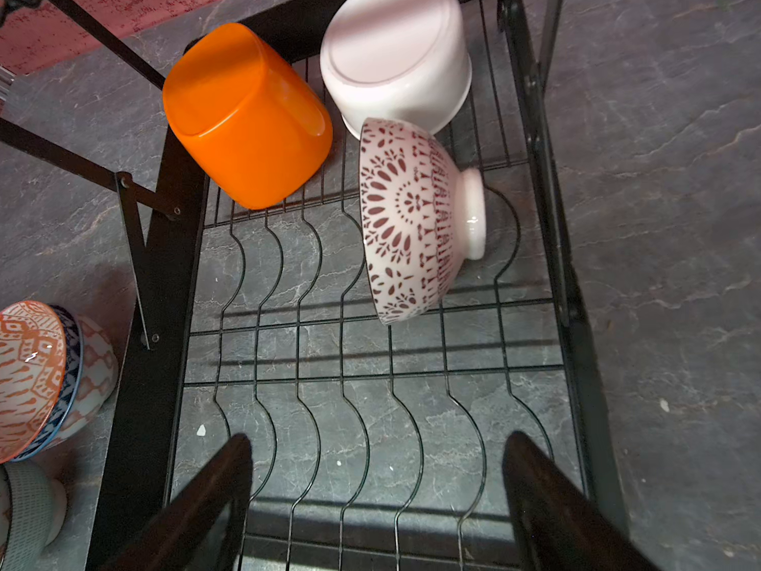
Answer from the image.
**How far is it, along the gripper's heading, from the fingertips to the dark-red-patterned bowl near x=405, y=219, in cm?**
8 cm.

**Gripper vs the dark-red-patterned bowl in the camera picture: move up or move down to point straight at it?**
It's up.

**The gripper must shift which way to line up with the dark-red-patterned bowl, left or right?**
That's right.

